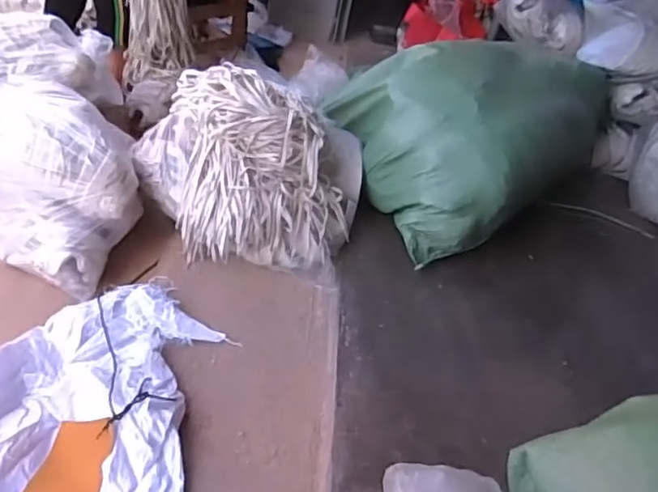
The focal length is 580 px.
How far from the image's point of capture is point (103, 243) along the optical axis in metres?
1.270

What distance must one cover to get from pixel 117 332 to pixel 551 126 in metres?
1.192

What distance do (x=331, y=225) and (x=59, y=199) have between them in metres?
0.616

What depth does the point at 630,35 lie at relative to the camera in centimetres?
189.6

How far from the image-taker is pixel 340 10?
2.655 m

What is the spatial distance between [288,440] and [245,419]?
8.9 centimetres

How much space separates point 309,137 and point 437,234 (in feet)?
1.295

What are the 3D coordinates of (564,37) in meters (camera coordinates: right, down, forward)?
(0.878, -0.779, 2.169)

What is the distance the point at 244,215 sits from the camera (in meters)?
1.302

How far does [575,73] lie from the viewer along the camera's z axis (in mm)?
1833

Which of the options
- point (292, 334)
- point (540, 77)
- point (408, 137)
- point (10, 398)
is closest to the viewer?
point (10, 398)

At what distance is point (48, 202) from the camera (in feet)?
4.059

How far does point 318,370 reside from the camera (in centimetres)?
119.8

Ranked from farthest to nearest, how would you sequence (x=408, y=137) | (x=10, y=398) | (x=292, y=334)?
(x=408, y=137) > (x=292, y=334) > (x=10, y=398)

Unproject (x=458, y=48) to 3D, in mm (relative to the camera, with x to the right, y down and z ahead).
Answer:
(366, -559, 1646)

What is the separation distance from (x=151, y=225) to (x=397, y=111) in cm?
66.7

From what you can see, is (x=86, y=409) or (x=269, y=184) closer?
(x=86, y=409)

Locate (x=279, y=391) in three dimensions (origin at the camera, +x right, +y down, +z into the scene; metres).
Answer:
(-0.098, 0.285, 1.139)

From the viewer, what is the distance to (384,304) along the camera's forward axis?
57.06 inches

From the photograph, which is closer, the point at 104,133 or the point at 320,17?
the point at 104,133

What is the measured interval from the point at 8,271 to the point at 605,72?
6.276 feet

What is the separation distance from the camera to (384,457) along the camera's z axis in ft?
3.431

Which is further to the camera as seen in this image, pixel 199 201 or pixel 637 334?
pixel 637 334
